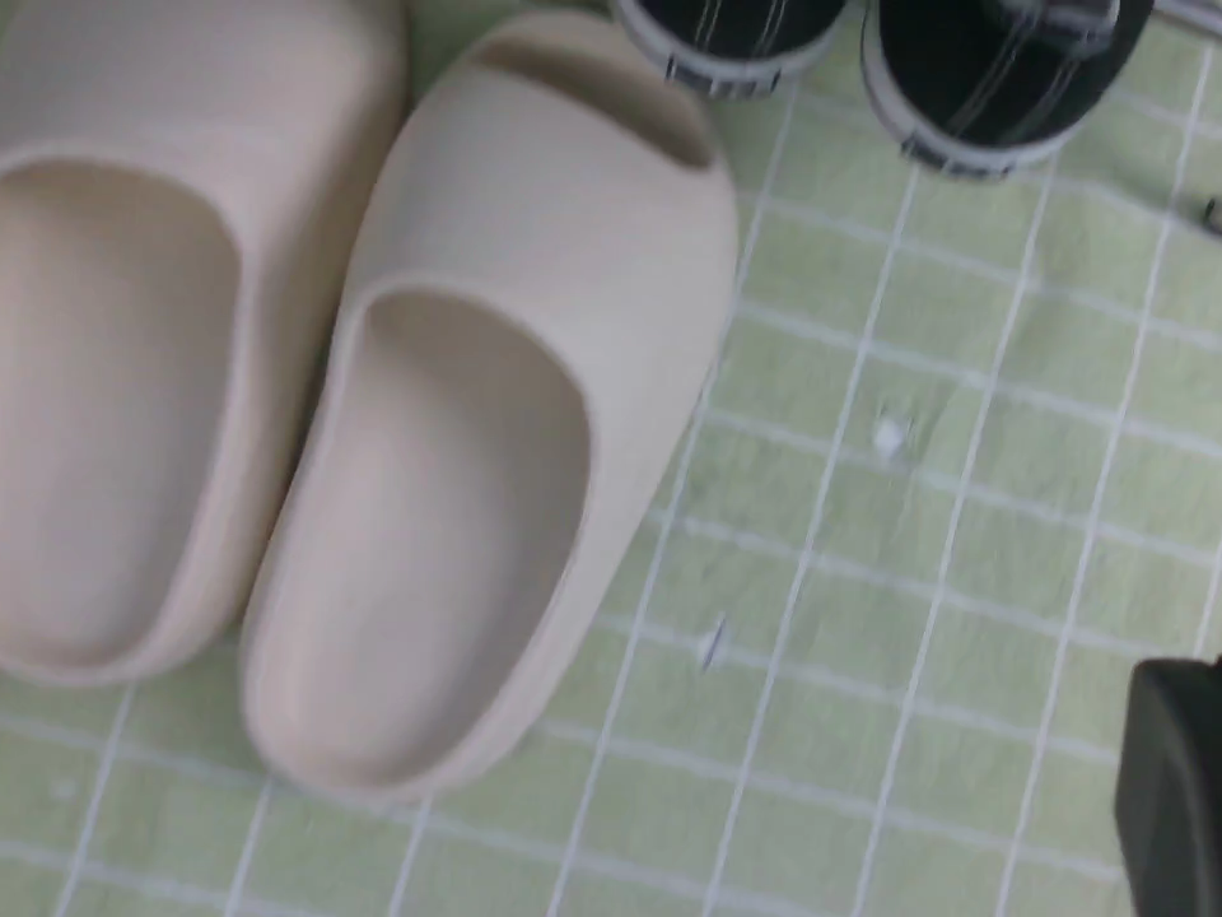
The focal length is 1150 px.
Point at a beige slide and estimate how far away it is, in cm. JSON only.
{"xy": [539, 288], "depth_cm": 30.9}
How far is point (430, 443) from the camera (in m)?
0.369
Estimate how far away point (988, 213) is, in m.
0.419
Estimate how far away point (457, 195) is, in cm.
31.6
